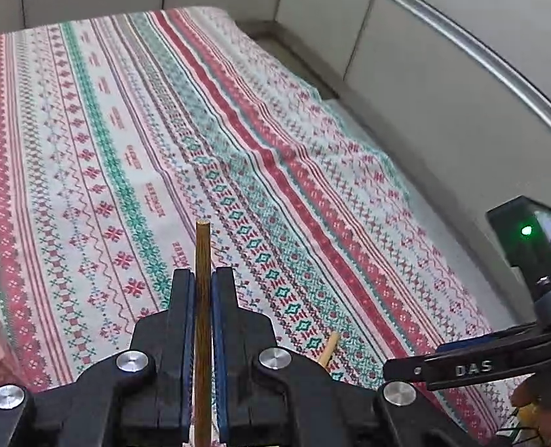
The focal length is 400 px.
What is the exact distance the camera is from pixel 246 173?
0.433 meters

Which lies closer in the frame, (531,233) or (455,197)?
(531,233)

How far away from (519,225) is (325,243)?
21.7 cm

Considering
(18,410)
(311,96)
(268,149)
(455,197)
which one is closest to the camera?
(18,410)

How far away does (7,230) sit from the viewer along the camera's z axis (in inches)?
12.11

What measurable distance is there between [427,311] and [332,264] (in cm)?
11.4

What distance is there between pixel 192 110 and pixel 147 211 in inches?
6.96

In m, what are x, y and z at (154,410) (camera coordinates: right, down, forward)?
(-0.022, 0.037, 0.070)

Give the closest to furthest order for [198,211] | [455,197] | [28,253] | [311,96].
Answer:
[28,253] → [198,211] → [311,96] → [455,197]

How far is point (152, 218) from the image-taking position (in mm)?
364

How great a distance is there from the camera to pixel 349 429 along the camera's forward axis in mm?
71

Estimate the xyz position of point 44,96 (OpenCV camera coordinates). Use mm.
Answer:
(-291, -160, 434)

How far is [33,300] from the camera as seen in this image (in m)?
0.282

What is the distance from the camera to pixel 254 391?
0.077 m

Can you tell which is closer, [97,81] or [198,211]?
[198,211]

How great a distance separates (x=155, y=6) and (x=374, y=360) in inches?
42.93

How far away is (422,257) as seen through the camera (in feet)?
1.403

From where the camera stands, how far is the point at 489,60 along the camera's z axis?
696 millimetres

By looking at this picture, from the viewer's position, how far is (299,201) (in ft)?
1.402

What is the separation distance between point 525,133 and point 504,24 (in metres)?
0.215

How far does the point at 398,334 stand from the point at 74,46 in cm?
58.2

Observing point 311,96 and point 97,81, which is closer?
point 97,81

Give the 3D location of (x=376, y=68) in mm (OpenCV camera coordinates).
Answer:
(275, -393, 976)
